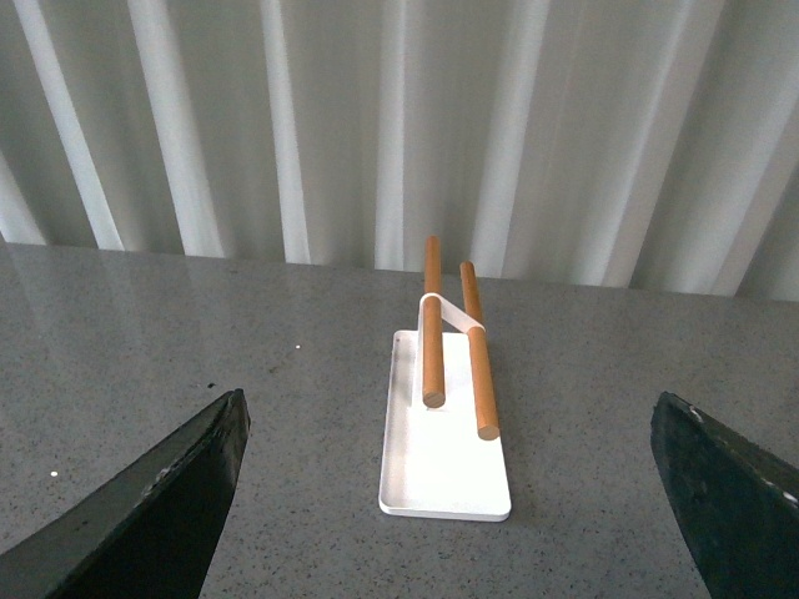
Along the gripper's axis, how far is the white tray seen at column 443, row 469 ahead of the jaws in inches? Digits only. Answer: 8.7
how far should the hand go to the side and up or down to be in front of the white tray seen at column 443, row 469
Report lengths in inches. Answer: 1.2 right; 10.4 down
